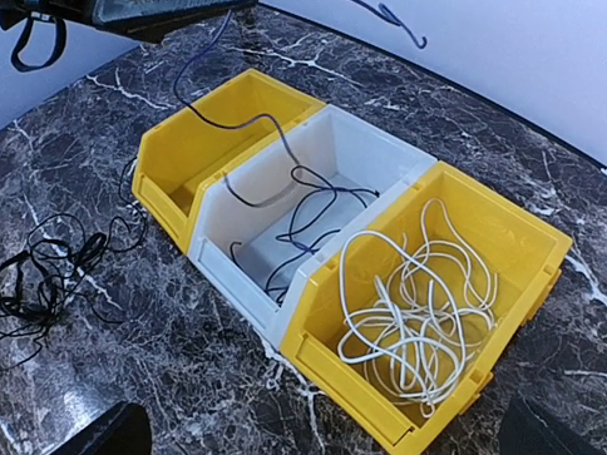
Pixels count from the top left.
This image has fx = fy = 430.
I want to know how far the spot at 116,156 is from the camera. Approx. 51.8 cm
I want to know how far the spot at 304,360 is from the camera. Approx. 27.9 cm
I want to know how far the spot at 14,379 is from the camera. Approx. 33.3 cm
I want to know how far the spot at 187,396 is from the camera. Approx. 30.9 cm
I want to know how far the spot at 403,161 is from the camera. Approx. 33.7 cm
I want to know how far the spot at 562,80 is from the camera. Approx. 40.2 cm
